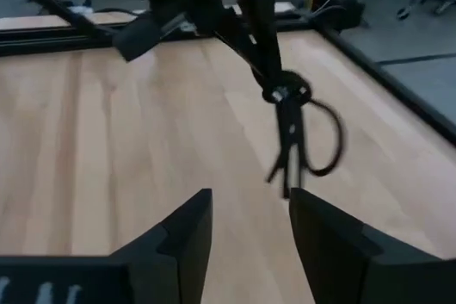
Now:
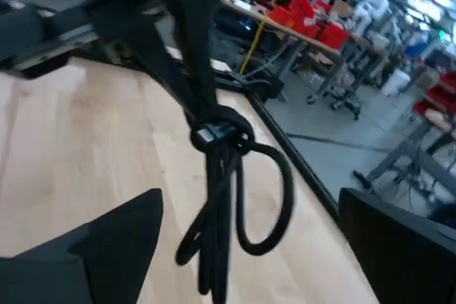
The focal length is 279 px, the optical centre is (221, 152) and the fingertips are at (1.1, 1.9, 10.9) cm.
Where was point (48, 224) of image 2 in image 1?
[155, 193]
